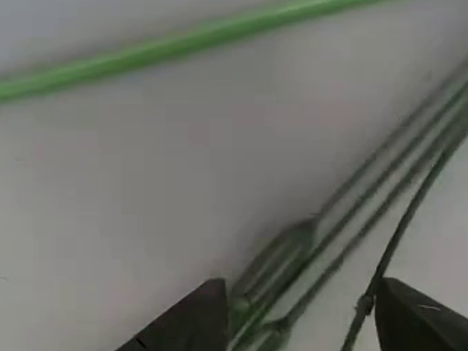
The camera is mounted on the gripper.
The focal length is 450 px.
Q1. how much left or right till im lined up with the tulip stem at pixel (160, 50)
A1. Left: 3.2cm

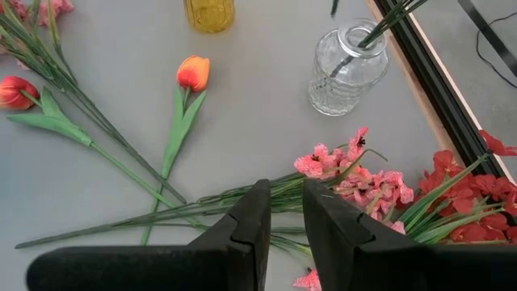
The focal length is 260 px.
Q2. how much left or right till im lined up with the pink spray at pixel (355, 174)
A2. Right: 8.6cm

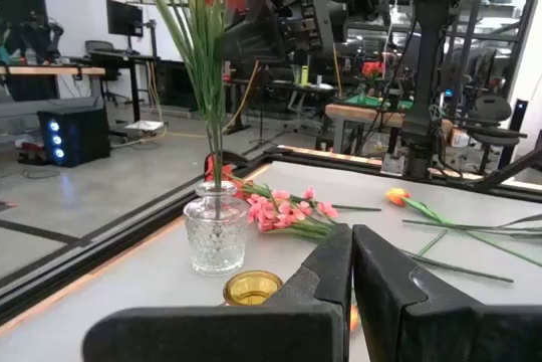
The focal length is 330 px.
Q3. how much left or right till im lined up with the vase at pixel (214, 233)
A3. Left: 12.8cm

